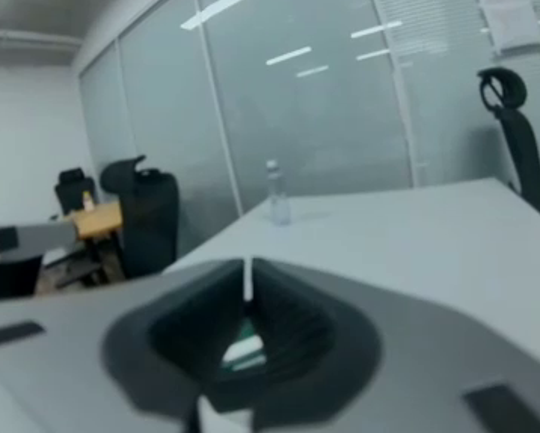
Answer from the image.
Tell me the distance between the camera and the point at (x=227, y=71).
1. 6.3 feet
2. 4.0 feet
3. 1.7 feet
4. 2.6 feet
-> 2
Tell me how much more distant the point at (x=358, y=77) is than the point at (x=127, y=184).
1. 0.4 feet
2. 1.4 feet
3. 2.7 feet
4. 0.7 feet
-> 4
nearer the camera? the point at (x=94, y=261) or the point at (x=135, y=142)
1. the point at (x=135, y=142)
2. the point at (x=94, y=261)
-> 2
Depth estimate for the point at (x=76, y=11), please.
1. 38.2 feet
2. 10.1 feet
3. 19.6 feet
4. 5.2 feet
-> 4
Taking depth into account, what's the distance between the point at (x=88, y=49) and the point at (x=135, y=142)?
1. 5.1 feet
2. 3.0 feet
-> 1
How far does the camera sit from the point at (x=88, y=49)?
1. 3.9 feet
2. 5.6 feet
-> 2
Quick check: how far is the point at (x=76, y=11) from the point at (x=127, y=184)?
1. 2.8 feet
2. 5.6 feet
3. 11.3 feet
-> 3
